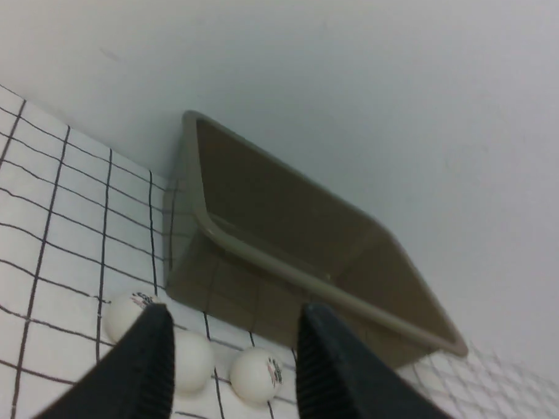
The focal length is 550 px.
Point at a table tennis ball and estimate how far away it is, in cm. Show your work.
Pixel: (257, 368)
Edge pixels: (229, 375), (282, 375)
Apparent size = 282 - 229 = 53 px
Real size ≈ 3.7 cm
Depth = focal length * real size / apparent size = 550 * 3.7 / 53 = 38.4 cm
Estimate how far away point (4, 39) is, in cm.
52.5
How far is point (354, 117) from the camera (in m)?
0.596
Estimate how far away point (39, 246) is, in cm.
40.2
